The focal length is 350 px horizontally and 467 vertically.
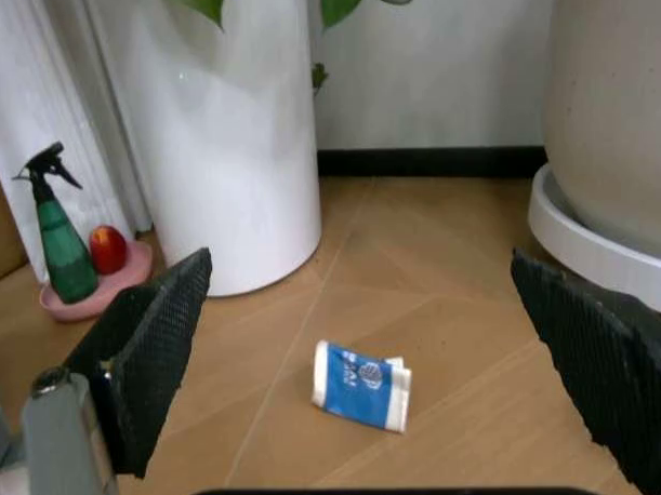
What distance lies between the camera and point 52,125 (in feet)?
2.281

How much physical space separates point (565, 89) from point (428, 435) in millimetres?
393

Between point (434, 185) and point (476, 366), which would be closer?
point (476, 366)

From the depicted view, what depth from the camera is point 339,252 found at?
722mm

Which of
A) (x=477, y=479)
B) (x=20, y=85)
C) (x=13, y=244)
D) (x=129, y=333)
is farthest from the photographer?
(x=13, y=244)

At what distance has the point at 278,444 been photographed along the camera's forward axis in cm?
41.5

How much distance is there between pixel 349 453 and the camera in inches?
15.69

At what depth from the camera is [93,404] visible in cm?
6.5

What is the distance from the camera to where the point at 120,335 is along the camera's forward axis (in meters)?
0.075

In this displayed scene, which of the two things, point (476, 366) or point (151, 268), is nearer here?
point (476, 366)

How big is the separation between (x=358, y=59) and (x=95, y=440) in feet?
3.100

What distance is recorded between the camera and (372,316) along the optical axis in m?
0.567

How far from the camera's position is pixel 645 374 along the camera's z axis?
0.072 meters

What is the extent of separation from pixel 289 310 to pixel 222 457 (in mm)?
226

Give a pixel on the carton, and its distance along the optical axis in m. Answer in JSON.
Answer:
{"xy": [360, 387], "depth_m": 0.415}

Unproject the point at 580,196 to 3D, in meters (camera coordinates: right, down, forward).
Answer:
(0.344, -0.053, 0.483)

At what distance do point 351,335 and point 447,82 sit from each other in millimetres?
588

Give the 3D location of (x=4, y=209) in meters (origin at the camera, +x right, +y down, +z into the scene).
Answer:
(-0.780, -0.069, 0.807)
